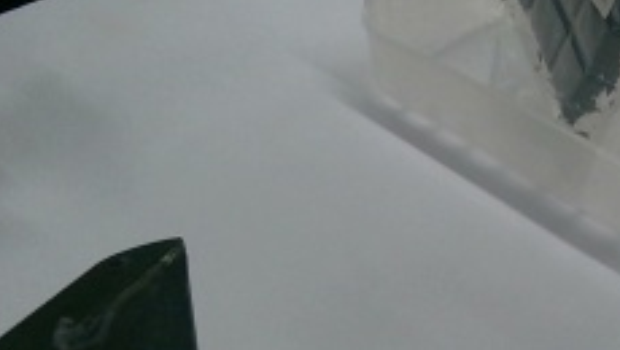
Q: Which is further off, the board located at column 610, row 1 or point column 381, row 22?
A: point column 381, row 22
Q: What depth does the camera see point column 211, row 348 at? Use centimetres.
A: about 26.0 cm
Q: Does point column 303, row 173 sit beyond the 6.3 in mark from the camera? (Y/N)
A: Y
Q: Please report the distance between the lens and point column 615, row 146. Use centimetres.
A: about 28.8 cm
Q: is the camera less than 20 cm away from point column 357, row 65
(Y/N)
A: N
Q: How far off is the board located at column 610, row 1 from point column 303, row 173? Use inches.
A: about 7.0 in
